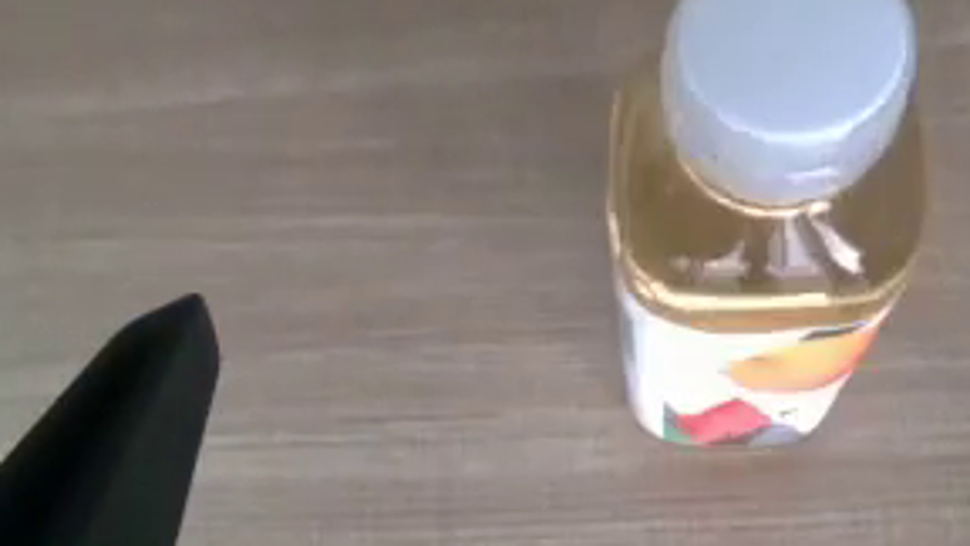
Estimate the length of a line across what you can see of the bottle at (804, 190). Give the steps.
Physical span ≈ 6.2 cm
Endpoints: (607, 190), (924, 190)
Span in pixels = 924 − 607 = 317 px
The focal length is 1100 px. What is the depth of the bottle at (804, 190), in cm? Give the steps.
Depth = focal length × physical span ÷ span in pixels = 1100 × 6.2 ÷ 317 = 21.5 cm
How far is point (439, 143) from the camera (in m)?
0.377
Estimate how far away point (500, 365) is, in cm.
35.4
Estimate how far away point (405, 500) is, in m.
0.343
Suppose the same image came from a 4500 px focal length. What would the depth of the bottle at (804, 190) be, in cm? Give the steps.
Depth = focal length × physical span ÷ span in pixels = 4500 × 6.2 ÷ 317 = 88.0 cm
